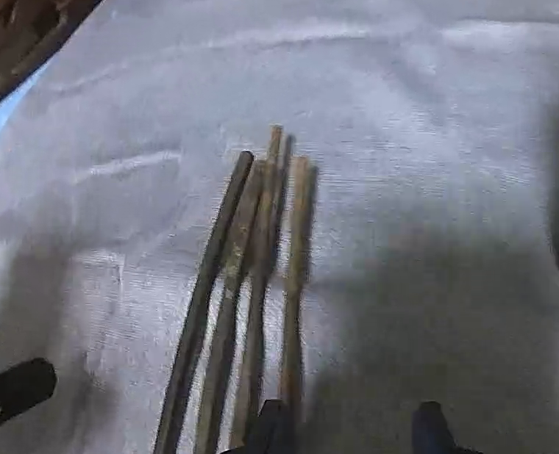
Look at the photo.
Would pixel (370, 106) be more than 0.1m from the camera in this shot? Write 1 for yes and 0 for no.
1
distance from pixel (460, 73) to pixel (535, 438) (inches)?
7.3in
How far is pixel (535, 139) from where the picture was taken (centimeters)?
18.3cm
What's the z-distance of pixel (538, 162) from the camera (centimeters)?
17.6cm
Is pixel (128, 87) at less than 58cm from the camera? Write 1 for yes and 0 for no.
1
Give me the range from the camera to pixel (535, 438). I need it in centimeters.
11.9cm
